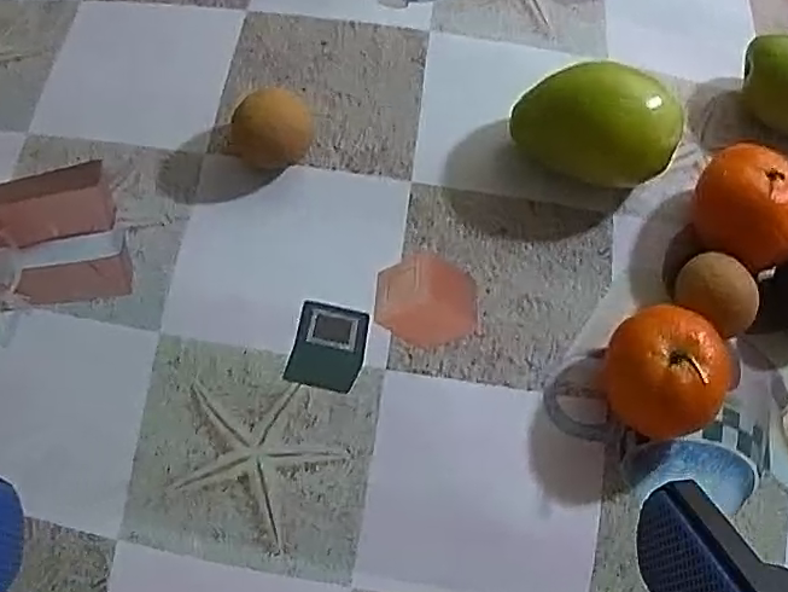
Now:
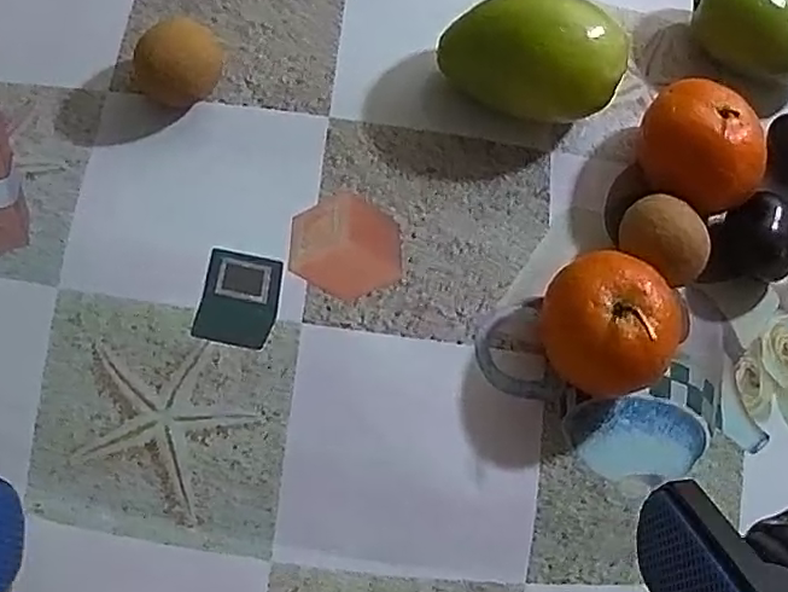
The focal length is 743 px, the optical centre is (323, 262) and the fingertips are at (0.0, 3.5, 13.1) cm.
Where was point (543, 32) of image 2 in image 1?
[606, 103]
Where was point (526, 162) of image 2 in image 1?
[591, 224]
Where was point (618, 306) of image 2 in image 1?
[673, 355]
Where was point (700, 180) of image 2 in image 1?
[749, 239]
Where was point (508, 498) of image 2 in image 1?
[571, 532]
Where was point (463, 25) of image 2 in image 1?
[533, 97]
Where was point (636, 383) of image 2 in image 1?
[689, 426]
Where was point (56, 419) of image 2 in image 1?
[153, 454]
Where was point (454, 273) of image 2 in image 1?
[525, 326]
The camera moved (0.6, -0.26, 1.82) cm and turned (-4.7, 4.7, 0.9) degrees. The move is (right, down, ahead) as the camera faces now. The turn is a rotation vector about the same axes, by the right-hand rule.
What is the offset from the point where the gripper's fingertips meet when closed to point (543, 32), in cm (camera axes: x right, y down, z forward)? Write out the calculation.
Same point in image 1: (606, 103)
Lens distortion: too large to triangulate
Depth by eye ≈ 18.2 cm
Right of the camera ≈ 5.8 cm
Down from the camera ≈ -6.0 cm
Offset = (right, down, depth) − fingertips = (5.8, -6.0, 18.2) − (0.0, 3.5, 13.1) = (5.8, -9.5, 5.1) cm
Would closing now pinch that exact spot? no
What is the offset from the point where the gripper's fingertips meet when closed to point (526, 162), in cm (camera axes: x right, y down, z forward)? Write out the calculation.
Same point in image 1: (591, 224)
Lens distortion: small
Corrected for the turn = (591, 224) rotated by (4.7, -4.7, -0.9) degrees = (525, 161)
Disparity in x = 525 − 526 = -1 px, too small to triangulate
Depth by eye ≈ 20.8 cm
Right of the camera ≈ 5.9 cm
Down from the camera ≈ -2.9 cm
Offset = (right, down, depth) − fingertips = (5.9, -2.9, 20.8) − (0.0, 3.5, 13.1) = (5.9, -6.4, 7.7) cm
Would closing now pinch that exact spot? no
